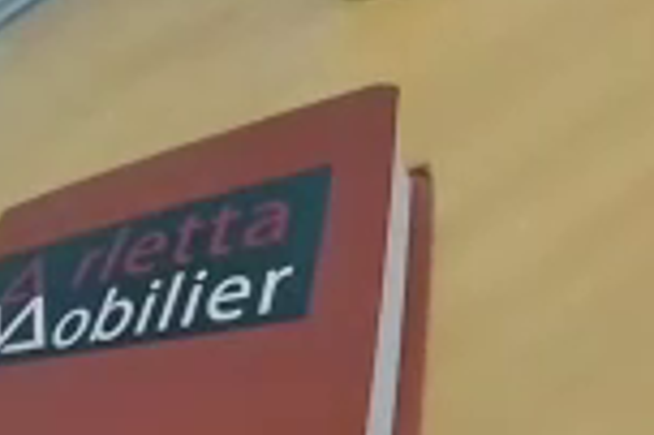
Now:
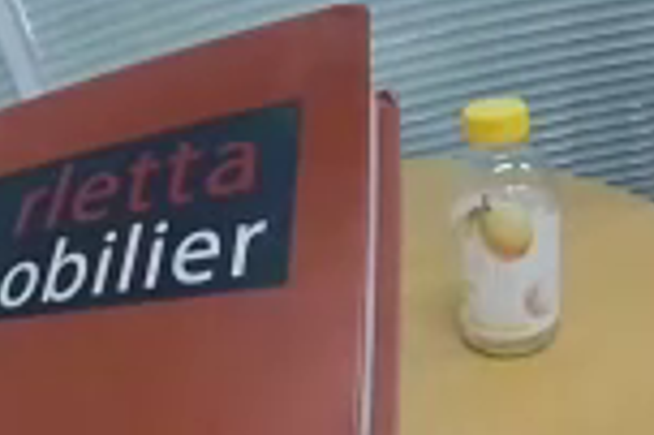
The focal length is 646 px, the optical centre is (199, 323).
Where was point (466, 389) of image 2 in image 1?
[344, 39]
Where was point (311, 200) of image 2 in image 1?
moved
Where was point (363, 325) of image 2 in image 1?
moved
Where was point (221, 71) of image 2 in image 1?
moved
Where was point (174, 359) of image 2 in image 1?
moved
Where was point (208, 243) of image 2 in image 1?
moved
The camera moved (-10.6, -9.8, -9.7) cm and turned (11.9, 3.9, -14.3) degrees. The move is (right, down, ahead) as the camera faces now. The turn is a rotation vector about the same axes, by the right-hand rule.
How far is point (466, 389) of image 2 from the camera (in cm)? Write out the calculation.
Same point in image 1: (344, 39)
Lens distortion: too large to triangulate
Depth ~ 41.2 cm
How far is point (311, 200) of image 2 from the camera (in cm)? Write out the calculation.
Same point in image 1: it moved, so can't triangulate
Depth ~ 13.7 cm
